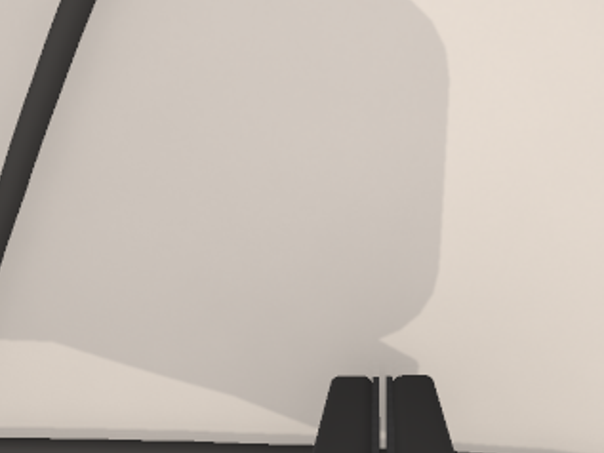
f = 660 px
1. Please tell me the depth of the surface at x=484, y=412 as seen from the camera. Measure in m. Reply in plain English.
Looking through the camera, the surface at x=484, y=412 is about 0.112 m away.
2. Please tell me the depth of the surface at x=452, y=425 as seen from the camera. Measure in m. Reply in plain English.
Looking through the camera, the surface at x=452, y=425 is about 0.114 m away.
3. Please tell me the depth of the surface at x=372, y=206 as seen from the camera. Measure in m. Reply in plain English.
Looking through the camera, the surface at x=372, y=206 is about 0.098 m away.
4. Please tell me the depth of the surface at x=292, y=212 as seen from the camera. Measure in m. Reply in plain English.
Looking through the camera, the surface at x=292, y=212 is about 0.100 m away.
